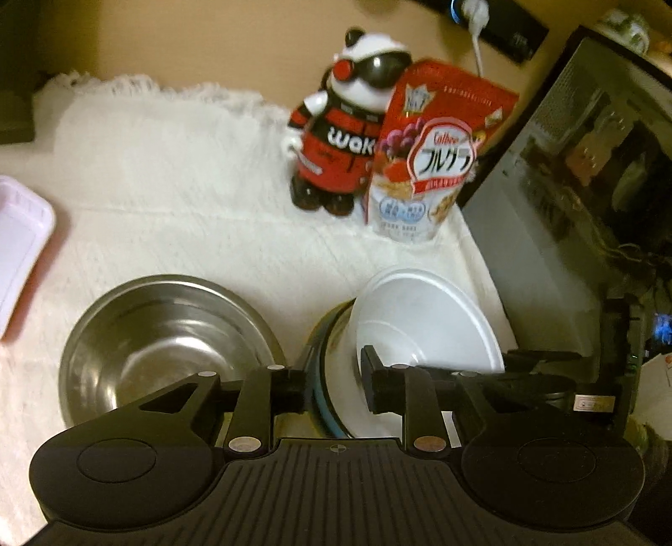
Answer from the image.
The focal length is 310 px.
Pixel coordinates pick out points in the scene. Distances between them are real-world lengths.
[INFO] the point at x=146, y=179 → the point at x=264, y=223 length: 16.2 centimetres
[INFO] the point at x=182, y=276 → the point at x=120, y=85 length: 31.3 centimetres
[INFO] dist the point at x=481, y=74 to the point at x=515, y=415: 39.1 centimetres
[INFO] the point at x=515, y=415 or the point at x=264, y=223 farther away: The point at x=264, y=223
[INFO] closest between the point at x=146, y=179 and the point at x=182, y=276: The point at x=182, y=276
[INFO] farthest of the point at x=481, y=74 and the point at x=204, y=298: The point at x=481, y=74
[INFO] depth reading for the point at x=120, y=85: 28.3 centimetres
